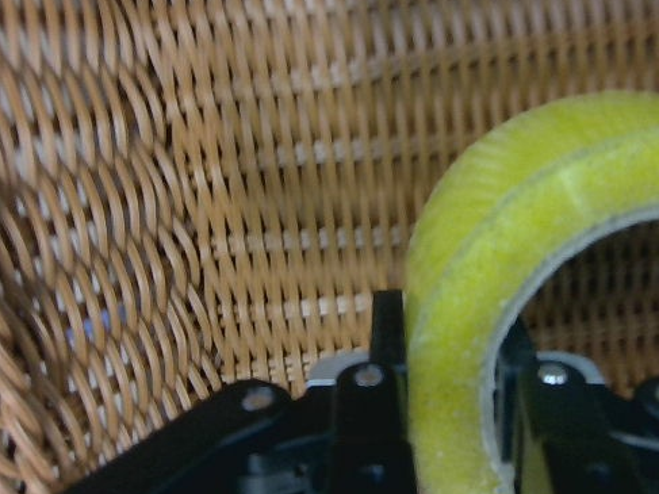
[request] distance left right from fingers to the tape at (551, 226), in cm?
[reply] Looks like 1.6 cm right.
